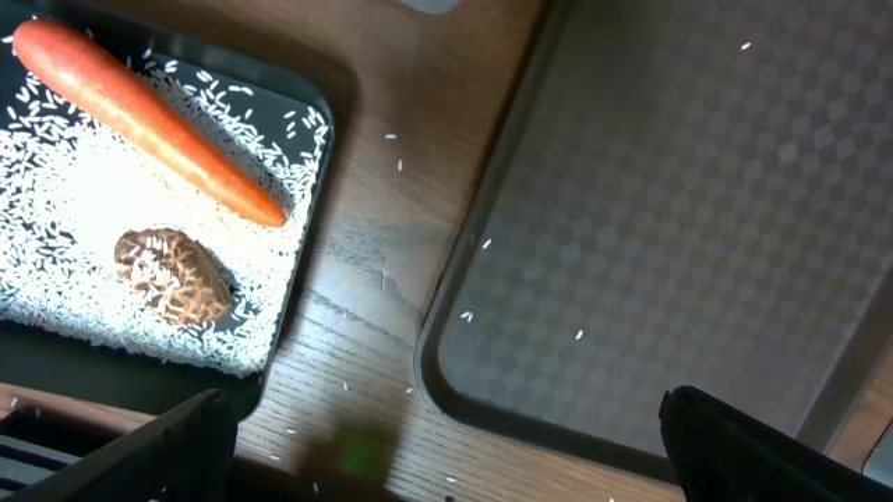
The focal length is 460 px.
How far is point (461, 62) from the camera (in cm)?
25.0
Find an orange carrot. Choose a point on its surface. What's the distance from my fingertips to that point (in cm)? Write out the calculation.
Where the fingertips would meet: pixel (445, 412), depth: about 9.5 cm
Orange carrot: pixel (73, 64), depth: about 20.6 cm
Forward = object depth - fingertip depth = 20.6 - 9.5 = 11.1 cm
Right of the fingertips: about -17.2 cm
Down from the fingertips: about -12.0 cm
Straight-line distance = sqrt(forward^2 + right^2 + down^2) = sqrt(11.1^2 + (-17.2)^2 + (-12.0)^2) = 23.7 cm
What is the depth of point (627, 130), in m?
0.27
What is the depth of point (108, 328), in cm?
25.7
